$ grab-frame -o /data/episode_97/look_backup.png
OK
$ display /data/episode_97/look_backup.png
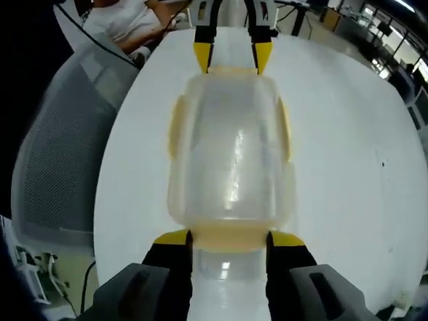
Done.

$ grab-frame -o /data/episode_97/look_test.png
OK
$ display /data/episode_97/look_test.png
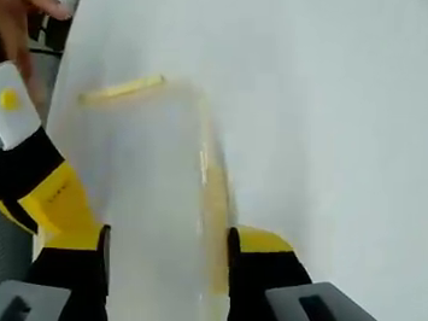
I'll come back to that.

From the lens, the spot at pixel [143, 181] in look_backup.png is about 21.1 cm away.
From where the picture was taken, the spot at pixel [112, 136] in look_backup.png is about 24.8 cm away.
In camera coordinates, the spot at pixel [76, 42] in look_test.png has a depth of 27.0 cm.
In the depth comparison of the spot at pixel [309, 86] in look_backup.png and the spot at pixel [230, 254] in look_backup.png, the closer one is the spot at pixel [230, 254] in look_backup.png.
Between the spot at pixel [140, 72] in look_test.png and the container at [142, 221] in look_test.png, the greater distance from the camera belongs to the spot at pixel [140, 72] in look_test.png.
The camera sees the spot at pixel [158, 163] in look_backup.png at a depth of 22.0 cm.
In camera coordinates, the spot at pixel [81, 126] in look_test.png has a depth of 23.3 cm.
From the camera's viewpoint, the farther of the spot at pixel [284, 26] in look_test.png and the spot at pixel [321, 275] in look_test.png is the spot at pixel [284, 26] in look_test.png.
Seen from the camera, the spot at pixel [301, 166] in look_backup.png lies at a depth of 20.1 cm.
